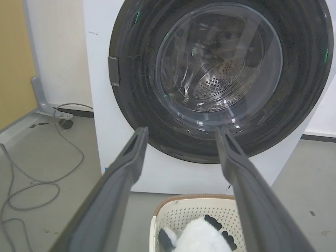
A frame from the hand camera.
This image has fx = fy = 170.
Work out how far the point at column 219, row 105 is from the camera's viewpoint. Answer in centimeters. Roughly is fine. 50 centimeters
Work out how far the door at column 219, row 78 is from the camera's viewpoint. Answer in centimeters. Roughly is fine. 46 centimeters
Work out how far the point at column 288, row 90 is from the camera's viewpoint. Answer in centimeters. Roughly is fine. 39 centimeters
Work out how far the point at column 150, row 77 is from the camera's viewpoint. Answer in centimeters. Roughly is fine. 42 centimeters
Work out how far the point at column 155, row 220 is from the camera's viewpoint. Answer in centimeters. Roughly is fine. 43 centimeters
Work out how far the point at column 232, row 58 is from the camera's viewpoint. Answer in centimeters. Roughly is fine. 43 centimeters
